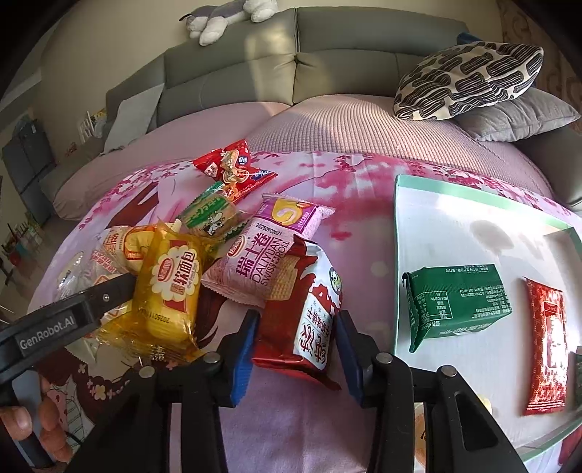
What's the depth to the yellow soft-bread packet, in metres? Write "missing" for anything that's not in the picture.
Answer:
Its depth is about 0.119m.
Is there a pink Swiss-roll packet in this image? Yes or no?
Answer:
Yes.
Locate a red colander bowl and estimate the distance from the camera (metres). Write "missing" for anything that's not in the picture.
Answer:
missing
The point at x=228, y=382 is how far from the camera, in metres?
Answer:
Roughly 0.068m.
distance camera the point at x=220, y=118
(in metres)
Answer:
Estimated at 0.591m.
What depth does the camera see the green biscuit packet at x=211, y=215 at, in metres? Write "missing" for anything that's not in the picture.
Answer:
It's roughly 0.198m from the lens.
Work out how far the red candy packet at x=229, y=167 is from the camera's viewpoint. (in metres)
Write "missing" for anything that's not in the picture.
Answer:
Close to 0.220m.
